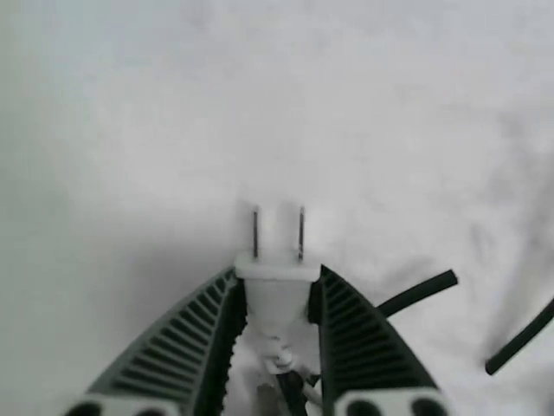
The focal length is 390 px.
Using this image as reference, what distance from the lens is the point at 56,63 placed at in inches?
4.12

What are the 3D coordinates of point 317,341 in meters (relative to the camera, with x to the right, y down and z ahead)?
(0.014, 0.045, 0.132)

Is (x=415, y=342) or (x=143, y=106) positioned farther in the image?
(x=415, y=342)

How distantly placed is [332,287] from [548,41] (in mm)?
86

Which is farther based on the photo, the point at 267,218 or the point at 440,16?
the point at 267,218

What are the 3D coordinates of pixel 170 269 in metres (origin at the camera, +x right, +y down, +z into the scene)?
(-0.034, 0.019, 0.126)

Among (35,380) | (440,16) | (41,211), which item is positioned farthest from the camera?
(35,380)

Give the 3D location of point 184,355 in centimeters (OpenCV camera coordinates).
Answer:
(-2.1, 3.3, 8.9)

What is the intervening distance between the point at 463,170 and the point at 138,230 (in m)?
0.10

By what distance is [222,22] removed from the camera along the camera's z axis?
10.0 cm

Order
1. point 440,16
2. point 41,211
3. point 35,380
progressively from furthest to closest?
point 35,380
point 41,211
point 440,16

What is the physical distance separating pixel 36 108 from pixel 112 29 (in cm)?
3.1

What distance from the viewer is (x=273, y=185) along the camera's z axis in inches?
4.54

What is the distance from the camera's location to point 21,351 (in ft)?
0.46

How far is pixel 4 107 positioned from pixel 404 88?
110 mm

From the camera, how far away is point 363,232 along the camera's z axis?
0.393 ft

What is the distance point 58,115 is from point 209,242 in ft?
0.18

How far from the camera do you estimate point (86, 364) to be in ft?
0.46

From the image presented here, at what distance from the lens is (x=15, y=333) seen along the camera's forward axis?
5.36 inches

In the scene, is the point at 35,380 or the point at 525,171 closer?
the point at 525,171

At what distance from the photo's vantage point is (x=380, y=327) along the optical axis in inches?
3.83

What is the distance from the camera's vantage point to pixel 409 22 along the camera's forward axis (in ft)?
0.32

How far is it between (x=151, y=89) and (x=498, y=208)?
0.347 ft
